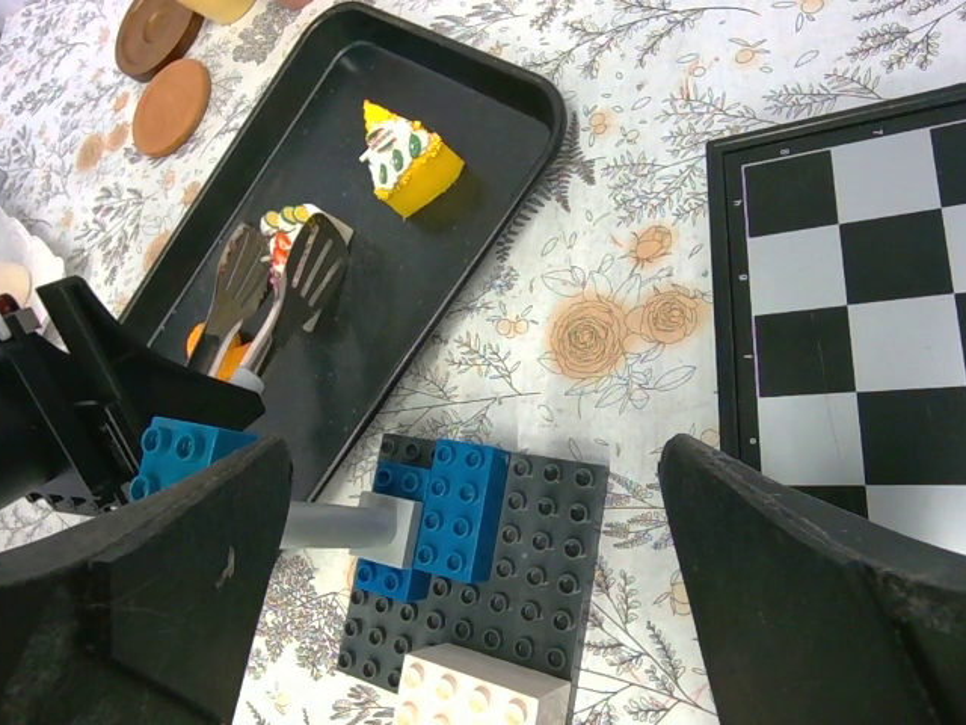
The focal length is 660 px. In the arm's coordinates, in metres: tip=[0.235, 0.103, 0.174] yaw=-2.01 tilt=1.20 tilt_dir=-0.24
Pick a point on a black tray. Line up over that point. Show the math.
Black tray: pixel (363, 56)
Spot straight below the gripper: (657, 500)
Gap right in the image ≈ -0.179 m
Gap up in the image ≈ 0.314 m
Image right, in the arm's axes = (cos(yaw), sin(yaw)) = (cos(-2.01), sin(-2.01)) = (-0.425, -0.905)
Image up, in the arm's axes = (-sin(yaw), cos(yaw)) = (0.905, -0.425)
Move = gap right × image right + gap up × image up = -0.179 × (-0.425, -0.905) + 0.314 × (0.905, -0.425) = (0.360, 0.029) m
Goal = tip + move = (0.235, 0.103) + (0.360, 0.029) = (0.595, 0.132) m
Length of the move = √(0.360² + 0.029²) = 0.361 m
Lined up already (within 0.02 m)? 0.361 ≥ 0.02, so no
